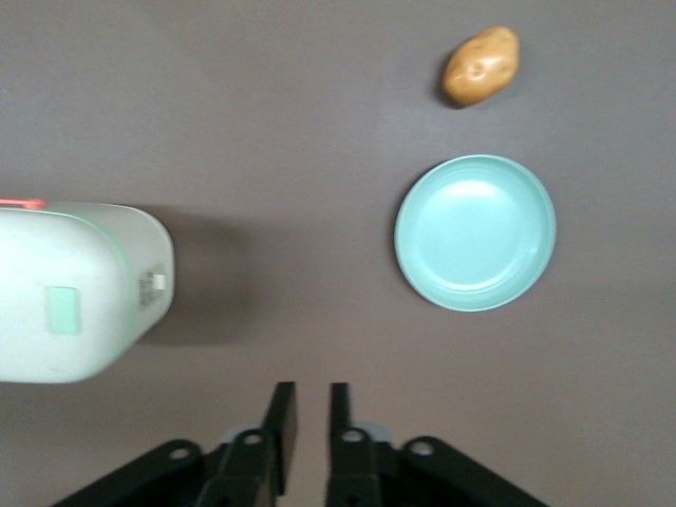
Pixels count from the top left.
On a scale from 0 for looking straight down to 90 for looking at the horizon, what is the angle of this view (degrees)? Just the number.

11

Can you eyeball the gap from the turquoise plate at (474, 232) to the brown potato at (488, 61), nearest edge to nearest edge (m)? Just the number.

0.058

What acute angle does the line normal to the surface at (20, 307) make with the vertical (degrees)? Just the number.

1

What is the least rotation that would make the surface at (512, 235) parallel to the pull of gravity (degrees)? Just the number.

87

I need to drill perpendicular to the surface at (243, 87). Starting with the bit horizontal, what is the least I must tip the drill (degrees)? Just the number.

90

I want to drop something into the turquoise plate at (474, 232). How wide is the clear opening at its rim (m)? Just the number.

0.188

